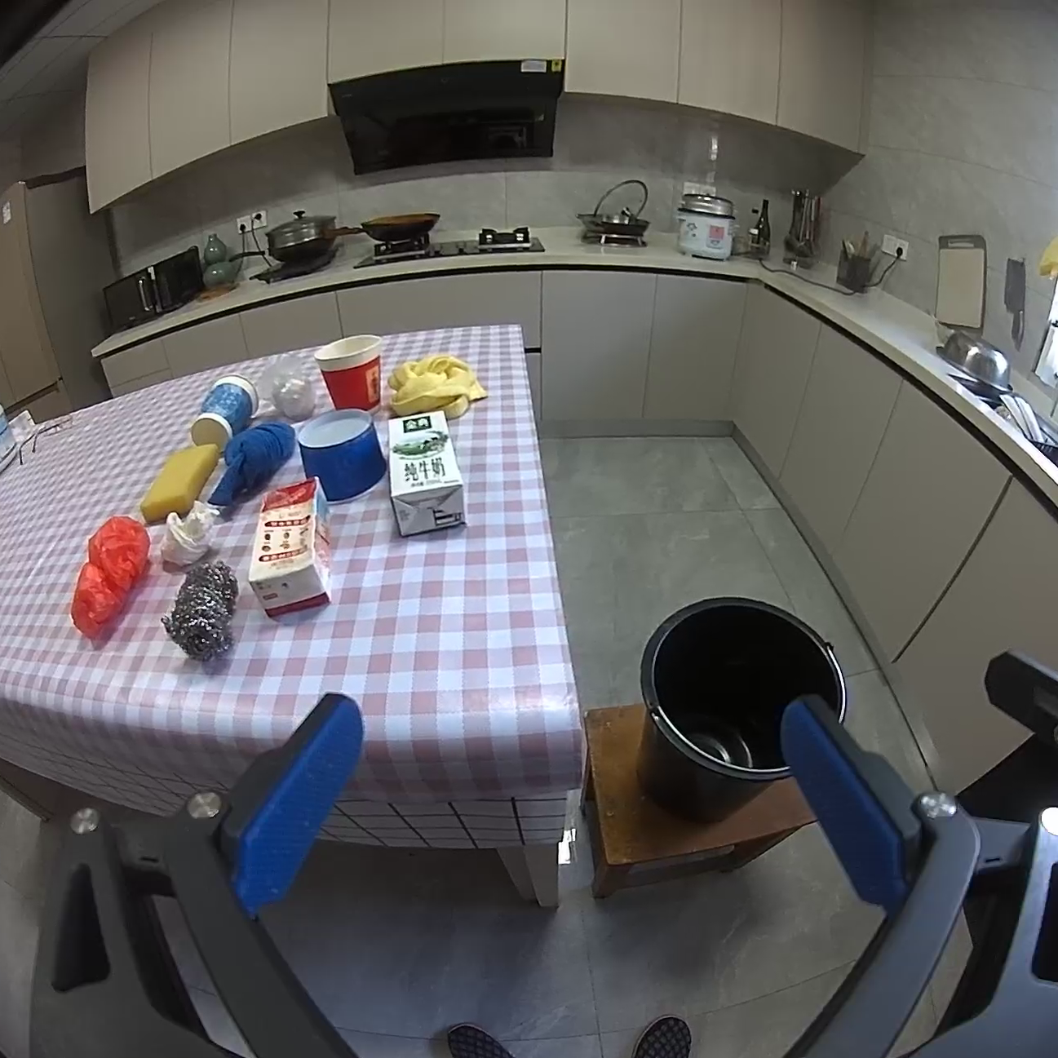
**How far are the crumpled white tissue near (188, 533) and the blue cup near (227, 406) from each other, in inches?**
About 8 inches

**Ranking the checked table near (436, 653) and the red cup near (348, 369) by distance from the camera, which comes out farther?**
The red cup

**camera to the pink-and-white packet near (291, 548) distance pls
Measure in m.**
About 0.31 metres

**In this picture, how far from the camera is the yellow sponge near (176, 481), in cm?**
About 39 centimetres

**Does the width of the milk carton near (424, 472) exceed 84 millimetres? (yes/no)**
No

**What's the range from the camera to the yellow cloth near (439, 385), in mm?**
About 487 millimetres

